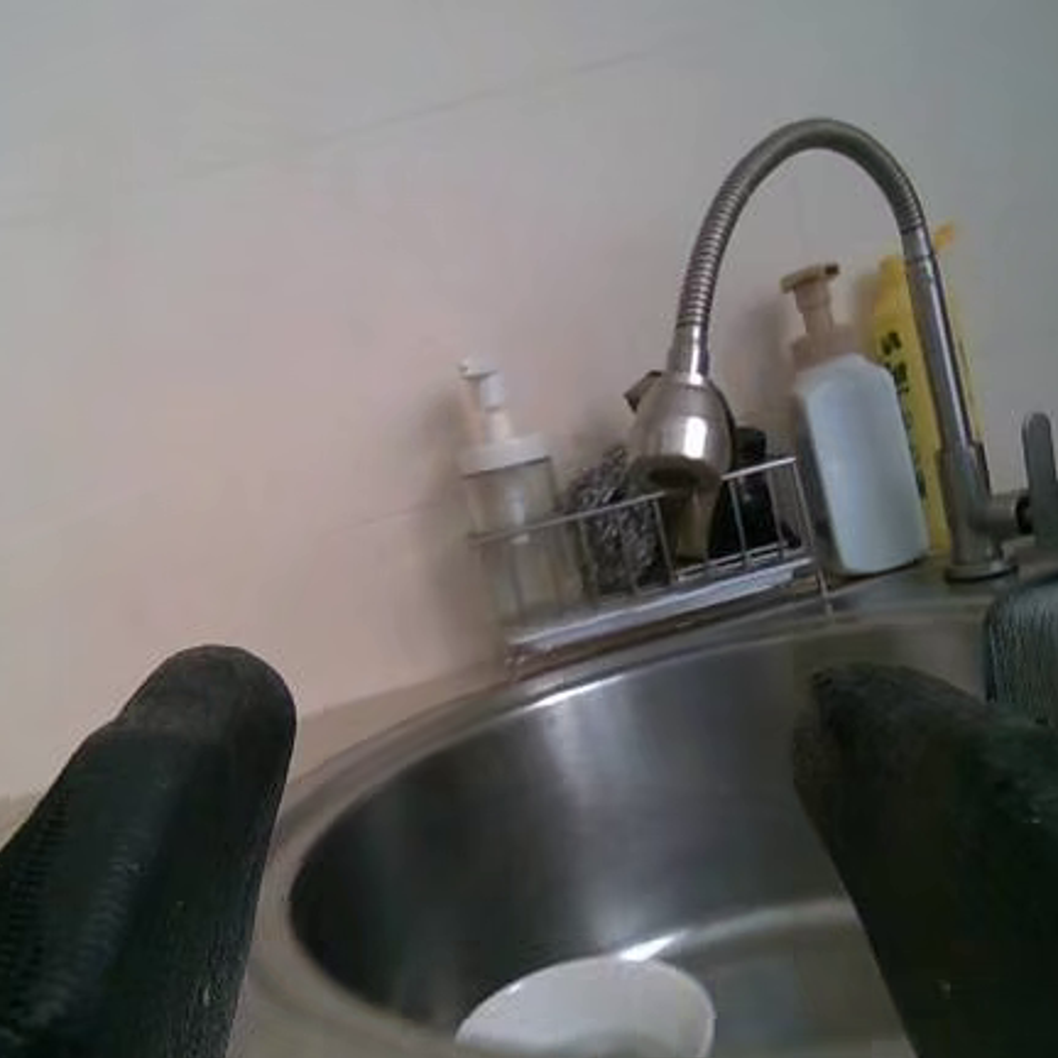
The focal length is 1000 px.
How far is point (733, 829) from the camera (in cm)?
57.7
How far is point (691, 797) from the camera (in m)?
0.577
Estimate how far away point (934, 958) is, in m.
0.080
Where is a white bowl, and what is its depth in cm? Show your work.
Pixel: (584, 1005)
Opposite edges: (475, 1006), (713, 1002)
Span in pixels = sqrt((713 - 475)**2 + (1006 - 1002)**2) = 238 px
True span ~ 11.9 cm
Depth = focal length * true span / span in pixels = 1000 * 11.9 / 238 = 50.0 cm
